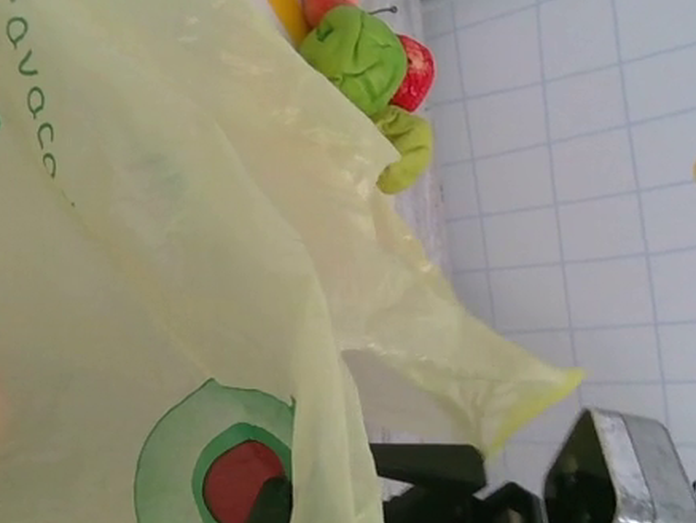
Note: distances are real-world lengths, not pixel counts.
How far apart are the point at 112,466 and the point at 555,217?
64.5 centimetres

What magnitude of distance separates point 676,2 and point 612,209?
0.729ft

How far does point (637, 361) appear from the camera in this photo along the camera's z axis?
72.0 cm

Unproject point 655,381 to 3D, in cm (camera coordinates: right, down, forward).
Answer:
(33.7, 13.3, 71.3)

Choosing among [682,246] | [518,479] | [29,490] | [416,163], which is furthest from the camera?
[518,479]

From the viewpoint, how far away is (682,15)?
2.302 feet

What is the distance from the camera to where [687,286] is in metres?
0.70

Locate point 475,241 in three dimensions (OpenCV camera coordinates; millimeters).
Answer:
(154, -23, 787)

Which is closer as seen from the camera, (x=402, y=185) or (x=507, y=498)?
(x=507, y=498)

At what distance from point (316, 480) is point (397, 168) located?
411 mm

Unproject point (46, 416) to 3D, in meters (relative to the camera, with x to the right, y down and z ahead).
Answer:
(-0.101, 0.052, 0.198)

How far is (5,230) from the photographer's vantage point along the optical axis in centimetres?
19.8

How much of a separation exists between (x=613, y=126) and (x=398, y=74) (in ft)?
1.26

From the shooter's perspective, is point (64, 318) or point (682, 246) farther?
point (682, 246)

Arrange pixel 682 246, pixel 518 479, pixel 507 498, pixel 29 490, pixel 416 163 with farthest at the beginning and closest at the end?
pixel 518 479 → pixel 682 246 → pixel 416 163 → pixel 507 498 → pixel 29 490

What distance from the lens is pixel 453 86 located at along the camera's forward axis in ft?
2.62

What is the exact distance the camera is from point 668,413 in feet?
2.33

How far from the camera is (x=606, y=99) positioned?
0.73 meters

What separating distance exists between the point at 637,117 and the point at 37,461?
27.77 inches

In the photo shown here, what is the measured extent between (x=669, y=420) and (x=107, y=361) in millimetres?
678

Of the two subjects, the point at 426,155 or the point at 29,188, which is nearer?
the point at 29,188

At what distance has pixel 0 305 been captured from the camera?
0.20 m

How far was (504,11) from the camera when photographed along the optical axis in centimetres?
77.5
